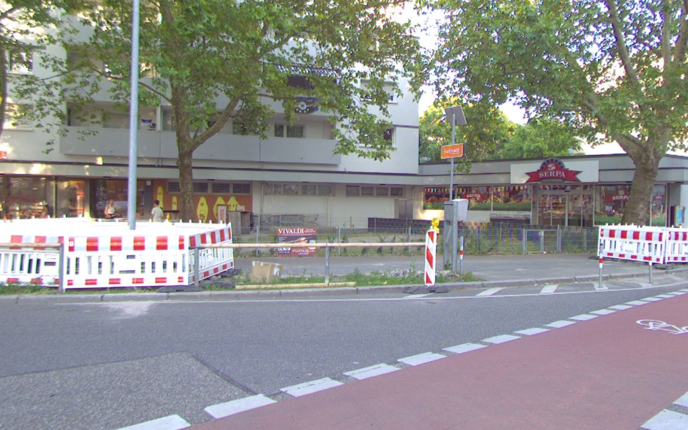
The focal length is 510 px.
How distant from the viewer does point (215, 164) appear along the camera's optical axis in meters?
28.5

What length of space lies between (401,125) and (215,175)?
1225 cm

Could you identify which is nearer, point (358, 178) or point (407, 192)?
point (358, 178)

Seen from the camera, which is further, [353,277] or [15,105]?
[15,105]

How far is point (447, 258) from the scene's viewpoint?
15.1 meters

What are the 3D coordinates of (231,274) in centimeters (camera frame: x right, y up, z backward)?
(-244, -124, -1097)

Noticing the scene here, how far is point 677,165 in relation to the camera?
23044 mm

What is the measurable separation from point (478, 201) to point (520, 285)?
20470 mm

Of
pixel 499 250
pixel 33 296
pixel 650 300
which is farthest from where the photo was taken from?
pixel 499 250

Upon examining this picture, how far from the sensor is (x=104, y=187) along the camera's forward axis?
32.3 metres

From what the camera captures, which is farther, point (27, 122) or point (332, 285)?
point (27, 122)

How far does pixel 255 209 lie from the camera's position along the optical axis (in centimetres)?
2928

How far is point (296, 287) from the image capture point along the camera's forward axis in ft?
31.7

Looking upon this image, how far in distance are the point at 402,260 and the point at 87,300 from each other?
8249mm

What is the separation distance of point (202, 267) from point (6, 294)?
10.8 ft

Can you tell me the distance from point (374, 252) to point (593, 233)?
10.3m

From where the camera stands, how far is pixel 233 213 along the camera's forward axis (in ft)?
76.9

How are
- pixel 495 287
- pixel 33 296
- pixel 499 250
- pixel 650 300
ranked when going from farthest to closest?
pixel 499 250 > pixel 495 287 > pixel 650 300 > pixel 33 296

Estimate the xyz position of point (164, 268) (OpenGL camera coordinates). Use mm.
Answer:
(-4248, -1213, -11946)

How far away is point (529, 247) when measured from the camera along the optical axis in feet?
59.6

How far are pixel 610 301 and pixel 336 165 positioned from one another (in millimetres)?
22948

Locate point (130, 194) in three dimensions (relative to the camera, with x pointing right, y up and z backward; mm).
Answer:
(-13988, 1264, -32831)

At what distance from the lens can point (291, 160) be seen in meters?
29.6
